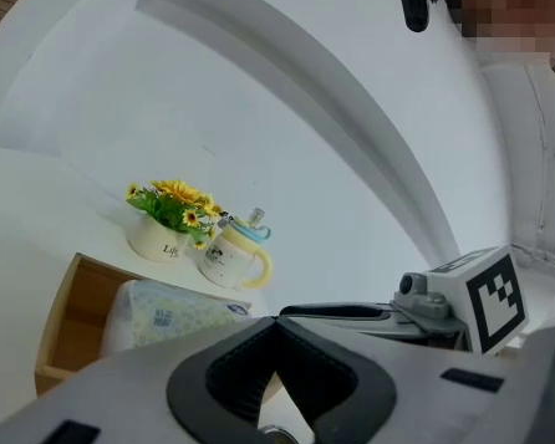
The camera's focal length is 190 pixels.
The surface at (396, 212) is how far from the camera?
0.837 metres.

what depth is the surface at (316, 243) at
0.720 metres.

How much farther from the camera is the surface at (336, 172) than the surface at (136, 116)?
0.243 metres.

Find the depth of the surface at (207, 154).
0.540 metres.

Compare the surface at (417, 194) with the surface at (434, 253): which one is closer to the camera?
The surface at (417, 194).

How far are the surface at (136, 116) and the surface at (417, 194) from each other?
1.171 metres.

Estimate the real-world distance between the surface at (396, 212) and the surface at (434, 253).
0.583 metres.

